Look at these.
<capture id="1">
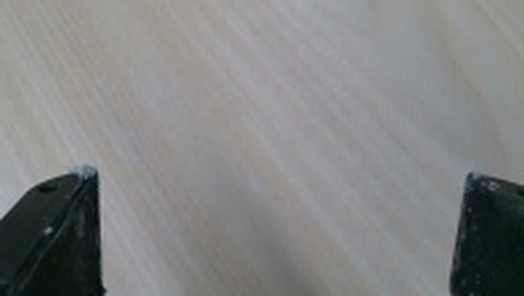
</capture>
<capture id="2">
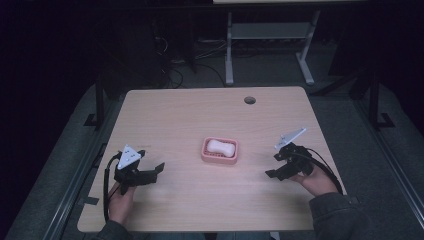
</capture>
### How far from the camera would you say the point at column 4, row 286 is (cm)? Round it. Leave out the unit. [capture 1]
6

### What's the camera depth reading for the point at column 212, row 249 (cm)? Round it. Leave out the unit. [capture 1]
16

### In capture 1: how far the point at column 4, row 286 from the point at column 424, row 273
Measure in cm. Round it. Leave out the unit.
12

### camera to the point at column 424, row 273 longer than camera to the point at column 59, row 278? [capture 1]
yes

